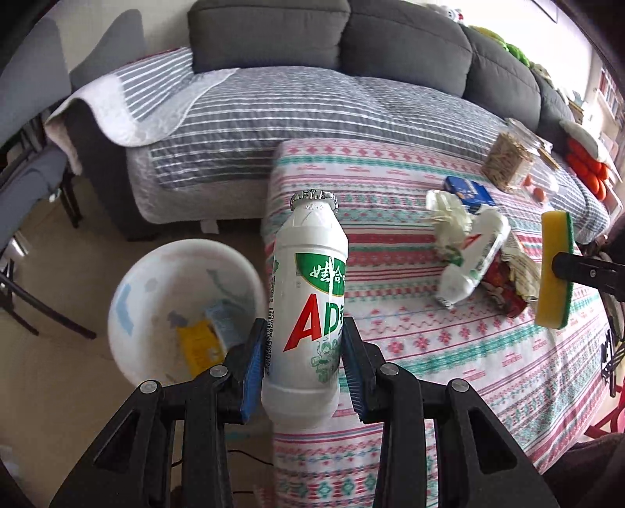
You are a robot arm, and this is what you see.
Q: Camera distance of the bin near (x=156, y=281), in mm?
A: 273
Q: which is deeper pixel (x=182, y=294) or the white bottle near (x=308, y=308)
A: pixel (x=182, y=294)
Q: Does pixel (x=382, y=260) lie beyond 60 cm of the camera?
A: No.
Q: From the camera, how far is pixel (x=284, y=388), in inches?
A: 4
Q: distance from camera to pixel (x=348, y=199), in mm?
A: 302
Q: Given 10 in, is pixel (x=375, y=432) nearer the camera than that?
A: Yes.
